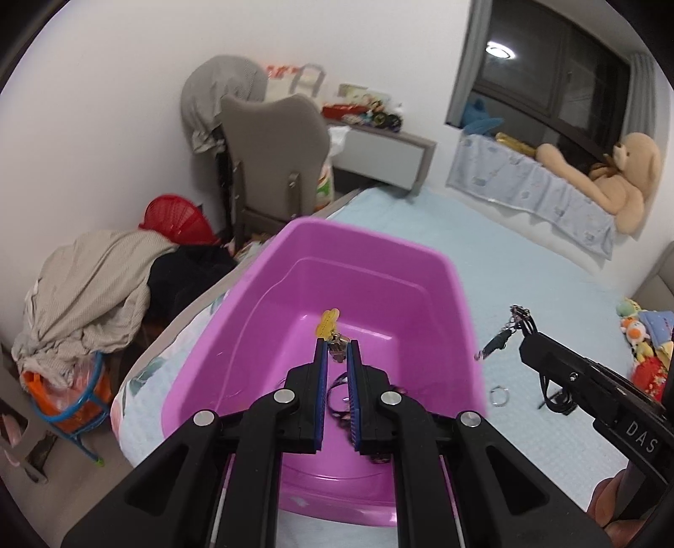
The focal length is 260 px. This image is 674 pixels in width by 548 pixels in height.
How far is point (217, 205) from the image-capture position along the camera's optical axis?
1332 millimetres

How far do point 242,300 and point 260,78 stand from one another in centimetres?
111.8

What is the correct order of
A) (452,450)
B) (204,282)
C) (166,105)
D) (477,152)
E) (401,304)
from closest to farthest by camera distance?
(452,450) < (401,304) < (204,282) < (166,105) < (477,152)

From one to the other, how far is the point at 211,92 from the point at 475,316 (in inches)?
48.12

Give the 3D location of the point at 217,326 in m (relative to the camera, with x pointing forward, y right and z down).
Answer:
(0.207, -0.105, 0.039)

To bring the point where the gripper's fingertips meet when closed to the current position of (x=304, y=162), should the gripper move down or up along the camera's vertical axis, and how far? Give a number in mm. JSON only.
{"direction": "up", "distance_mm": 417}

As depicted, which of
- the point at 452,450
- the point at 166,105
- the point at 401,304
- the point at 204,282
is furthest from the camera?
the point at 166,105

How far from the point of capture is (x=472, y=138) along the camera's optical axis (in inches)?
40.74

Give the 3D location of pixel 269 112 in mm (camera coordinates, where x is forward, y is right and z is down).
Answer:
(629, -200, -502)

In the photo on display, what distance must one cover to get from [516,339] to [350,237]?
490mm

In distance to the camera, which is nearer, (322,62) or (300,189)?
(300,189)

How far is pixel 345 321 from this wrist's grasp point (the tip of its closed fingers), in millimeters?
343

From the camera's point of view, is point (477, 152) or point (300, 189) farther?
point (477, 152)

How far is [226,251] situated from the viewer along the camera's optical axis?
81.7 centimetres

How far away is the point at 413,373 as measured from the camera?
13.91 inches

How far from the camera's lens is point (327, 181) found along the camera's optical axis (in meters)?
0.907

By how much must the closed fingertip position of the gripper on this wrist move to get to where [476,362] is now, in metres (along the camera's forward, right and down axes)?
(0.092, 0.139, 0.045)

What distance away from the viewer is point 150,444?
230 millimetres

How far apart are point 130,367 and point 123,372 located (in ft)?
0.121

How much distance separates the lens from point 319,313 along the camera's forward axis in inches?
18.52

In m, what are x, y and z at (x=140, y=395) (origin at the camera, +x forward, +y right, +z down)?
(0.273, -0.291, 0.168)

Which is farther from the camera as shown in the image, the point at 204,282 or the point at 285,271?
the point at 204,282

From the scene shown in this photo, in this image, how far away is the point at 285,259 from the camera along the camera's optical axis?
0.351m

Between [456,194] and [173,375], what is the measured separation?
142.9cm

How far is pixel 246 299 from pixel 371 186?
3.131 feet

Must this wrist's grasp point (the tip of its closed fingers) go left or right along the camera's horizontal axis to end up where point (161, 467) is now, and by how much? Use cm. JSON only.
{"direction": "left", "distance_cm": 4.7}

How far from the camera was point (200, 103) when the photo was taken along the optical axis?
0.778 meters
